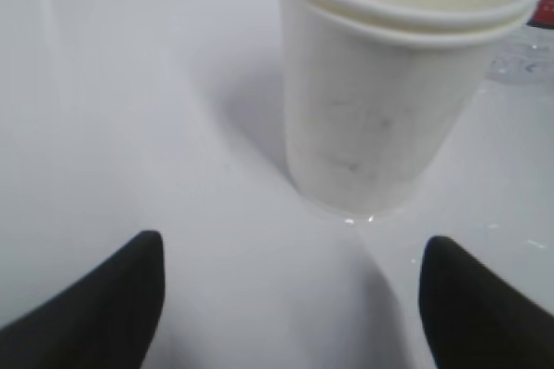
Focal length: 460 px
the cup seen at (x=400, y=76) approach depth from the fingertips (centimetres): 1.3
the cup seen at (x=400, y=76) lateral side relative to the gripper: right
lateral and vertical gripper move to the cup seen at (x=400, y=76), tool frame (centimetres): 2.6 right; 4.5 up
